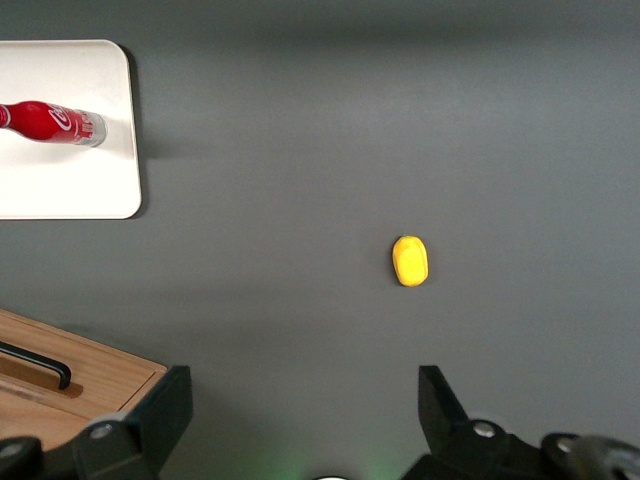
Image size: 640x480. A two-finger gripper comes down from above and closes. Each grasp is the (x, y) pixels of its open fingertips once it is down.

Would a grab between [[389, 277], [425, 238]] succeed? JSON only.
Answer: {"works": true}

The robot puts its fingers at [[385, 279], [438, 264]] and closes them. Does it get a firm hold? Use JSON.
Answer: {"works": true}

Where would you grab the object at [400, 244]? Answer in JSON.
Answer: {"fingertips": [[385, 262], [430, 255]]}

